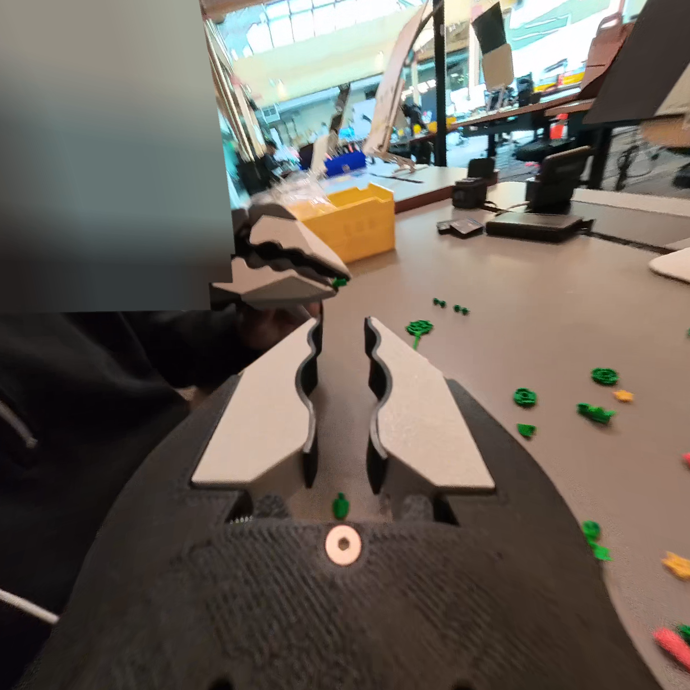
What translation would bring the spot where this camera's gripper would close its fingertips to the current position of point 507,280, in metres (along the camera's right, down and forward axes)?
(0.213, -0.070, 0.227)

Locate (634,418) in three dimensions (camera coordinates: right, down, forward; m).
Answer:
(0.196, 0.050, 0.196)

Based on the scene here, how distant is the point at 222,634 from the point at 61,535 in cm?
19.7

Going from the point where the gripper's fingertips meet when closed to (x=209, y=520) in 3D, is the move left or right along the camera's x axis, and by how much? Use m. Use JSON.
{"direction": "left", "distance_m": 0.027}

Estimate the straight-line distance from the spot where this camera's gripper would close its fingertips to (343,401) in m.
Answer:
0.141

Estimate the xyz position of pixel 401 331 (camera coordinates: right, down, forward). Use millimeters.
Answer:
(67, -16, 345)

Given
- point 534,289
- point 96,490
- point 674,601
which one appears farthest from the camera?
point 534,289

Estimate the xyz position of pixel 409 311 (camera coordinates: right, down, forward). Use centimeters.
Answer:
(8.4, -4.4, 37.7)

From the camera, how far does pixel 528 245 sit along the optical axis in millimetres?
446

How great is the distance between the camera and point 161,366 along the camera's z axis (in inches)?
13.53

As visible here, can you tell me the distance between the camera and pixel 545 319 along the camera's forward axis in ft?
0.982

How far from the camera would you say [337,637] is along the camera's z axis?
0.040 meters

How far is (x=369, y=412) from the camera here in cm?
25.7

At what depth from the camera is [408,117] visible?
4.106m

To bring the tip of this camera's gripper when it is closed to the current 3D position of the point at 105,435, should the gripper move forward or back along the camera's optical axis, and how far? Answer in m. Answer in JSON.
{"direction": "forward", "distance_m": 0.066}

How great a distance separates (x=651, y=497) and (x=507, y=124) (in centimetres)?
287.1

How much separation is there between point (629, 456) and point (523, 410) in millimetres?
60

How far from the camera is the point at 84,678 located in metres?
0.037

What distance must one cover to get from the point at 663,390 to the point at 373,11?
23.251 feet

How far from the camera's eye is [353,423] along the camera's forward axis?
0.252 meters

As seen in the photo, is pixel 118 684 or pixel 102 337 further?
pixel 102 337

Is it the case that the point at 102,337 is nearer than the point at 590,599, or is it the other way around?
the point at 590,599

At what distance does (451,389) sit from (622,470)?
16.8 centimetres

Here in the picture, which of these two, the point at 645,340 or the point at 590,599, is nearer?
the point at 590,599

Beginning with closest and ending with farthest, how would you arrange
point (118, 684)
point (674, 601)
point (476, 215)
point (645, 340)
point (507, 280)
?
point (118, 684), point (674, 601), point (645, 340), point (507, 280), point (476, 215)

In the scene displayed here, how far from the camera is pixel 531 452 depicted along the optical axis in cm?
19.4

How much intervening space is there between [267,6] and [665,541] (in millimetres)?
7198
